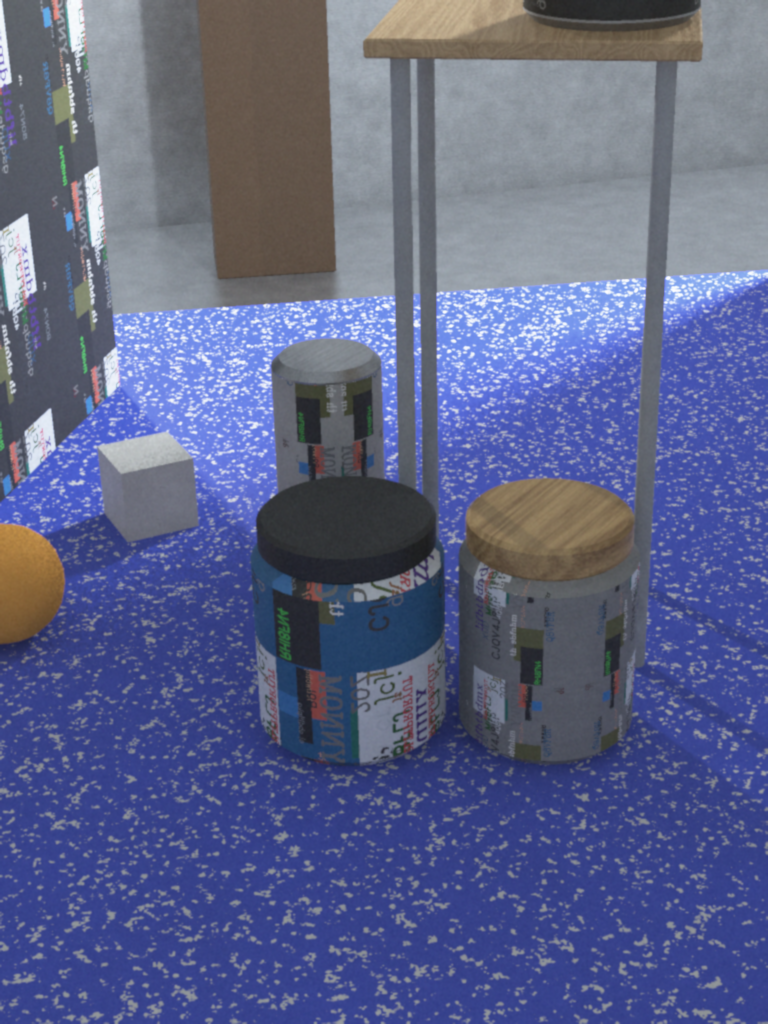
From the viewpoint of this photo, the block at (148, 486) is 90.9 cm away.
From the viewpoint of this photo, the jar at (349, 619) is 68.4 cm away.
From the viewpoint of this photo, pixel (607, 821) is 68.5 cm away.
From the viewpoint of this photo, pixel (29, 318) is 97.9 cm away.
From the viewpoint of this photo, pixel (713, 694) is 76.8 cm away.
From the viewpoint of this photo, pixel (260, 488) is 97.5 cm away.
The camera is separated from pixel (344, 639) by 68.8 cm.
